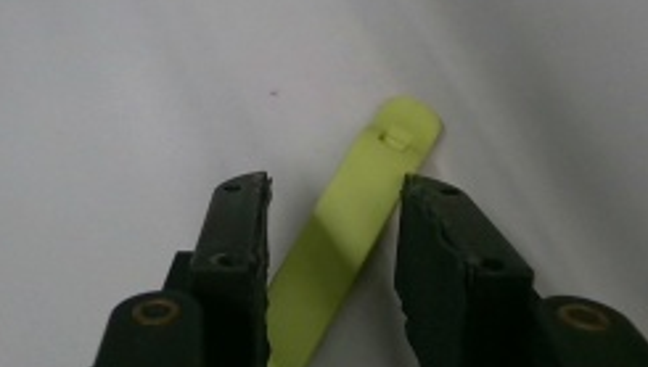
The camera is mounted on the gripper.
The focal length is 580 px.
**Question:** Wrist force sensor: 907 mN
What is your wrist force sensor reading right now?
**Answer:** 907 mN

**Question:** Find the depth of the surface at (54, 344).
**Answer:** 4.5 inches, roughly.

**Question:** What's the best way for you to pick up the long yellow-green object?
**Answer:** Gently, across its narrow width

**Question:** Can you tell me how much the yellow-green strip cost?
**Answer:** I can't tell its price from a photo.

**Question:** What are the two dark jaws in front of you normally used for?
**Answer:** Grasping and holding objects

